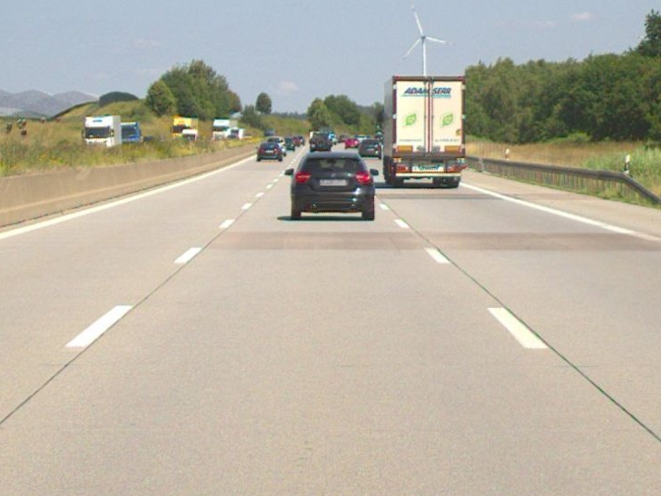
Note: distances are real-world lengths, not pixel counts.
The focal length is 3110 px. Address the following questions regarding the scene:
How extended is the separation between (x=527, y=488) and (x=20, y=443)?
3.12m

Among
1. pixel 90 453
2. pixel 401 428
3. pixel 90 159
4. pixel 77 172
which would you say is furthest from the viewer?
pixel 90 159

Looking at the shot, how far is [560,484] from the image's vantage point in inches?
558

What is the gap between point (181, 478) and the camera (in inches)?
563

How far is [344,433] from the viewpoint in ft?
54.1

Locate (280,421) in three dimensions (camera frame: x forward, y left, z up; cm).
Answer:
(1723, 28, -96)

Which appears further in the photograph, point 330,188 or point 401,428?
point 330,188

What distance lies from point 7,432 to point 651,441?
11.1ft

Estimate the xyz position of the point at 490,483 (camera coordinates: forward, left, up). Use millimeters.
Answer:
(14059, -723, -1056)

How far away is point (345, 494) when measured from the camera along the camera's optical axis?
1381cm

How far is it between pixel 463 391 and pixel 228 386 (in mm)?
1511

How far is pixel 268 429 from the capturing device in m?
16.8

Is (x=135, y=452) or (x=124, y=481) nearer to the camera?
(x=124, y=481)

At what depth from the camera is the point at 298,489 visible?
13.8 meters

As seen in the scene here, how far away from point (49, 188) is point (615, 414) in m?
46.9

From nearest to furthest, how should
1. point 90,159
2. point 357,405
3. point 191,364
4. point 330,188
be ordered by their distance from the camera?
point 357,405 < point 191,364 < point 330,188 < point 90,159

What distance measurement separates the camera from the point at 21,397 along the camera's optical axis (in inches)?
743

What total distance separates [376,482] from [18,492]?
166 centimetres

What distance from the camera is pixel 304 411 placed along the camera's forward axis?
17.9 metres

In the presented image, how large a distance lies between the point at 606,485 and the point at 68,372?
7.21m

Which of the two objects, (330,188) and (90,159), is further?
(90,159)

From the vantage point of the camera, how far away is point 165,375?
20516mm

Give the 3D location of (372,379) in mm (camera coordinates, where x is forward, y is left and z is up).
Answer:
(20061, -274, -842)
